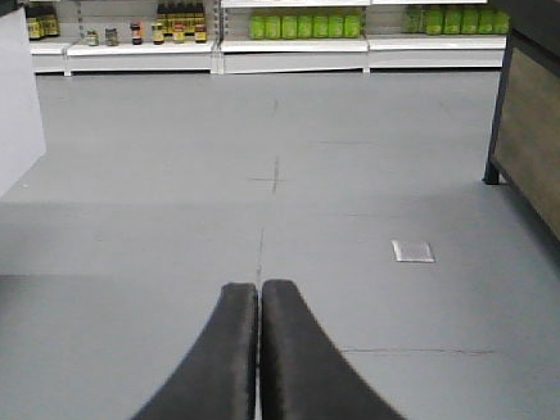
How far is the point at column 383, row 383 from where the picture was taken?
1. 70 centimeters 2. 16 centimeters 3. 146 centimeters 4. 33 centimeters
3
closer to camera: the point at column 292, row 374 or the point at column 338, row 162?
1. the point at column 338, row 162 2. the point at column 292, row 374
2
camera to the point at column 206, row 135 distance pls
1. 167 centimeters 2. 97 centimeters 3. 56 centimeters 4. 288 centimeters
4
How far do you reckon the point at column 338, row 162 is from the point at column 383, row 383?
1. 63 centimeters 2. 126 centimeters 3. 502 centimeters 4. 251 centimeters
2
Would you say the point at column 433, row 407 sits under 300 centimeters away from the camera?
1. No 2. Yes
2
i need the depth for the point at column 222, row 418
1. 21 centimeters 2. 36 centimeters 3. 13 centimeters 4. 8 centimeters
4
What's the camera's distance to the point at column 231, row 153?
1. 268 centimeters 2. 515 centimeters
1
